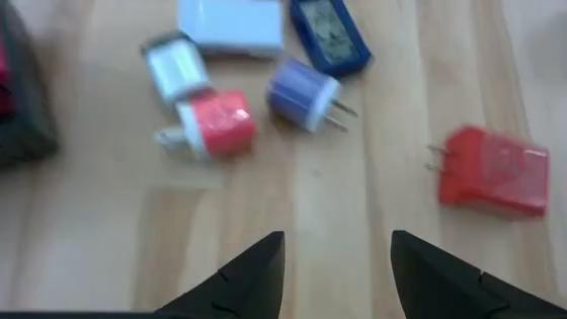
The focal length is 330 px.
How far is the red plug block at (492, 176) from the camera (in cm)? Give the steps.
Actual size ≈ 4.6 cm
Endpoints: (487, 209), (500, 133)
Size in the image = √((500 − 487)² + (209 − 133)²) = 77 px
Depth = focal length × actual size ÷ size in the image = 330 × 4.6 ÷ 77 = 19.7 cm
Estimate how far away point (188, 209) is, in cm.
18.4
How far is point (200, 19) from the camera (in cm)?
19.6
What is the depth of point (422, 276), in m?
0.08
